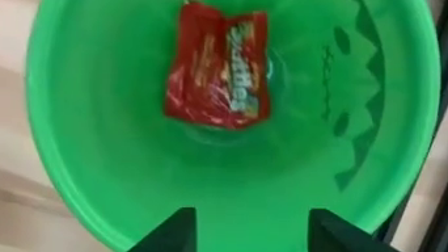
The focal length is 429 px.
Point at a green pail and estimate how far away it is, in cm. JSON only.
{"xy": [356, 176], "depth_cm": 20.7}
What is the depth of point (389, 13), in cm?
18.0
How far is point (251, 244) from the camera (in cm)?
20.4
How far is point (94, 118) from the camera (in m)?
0.215
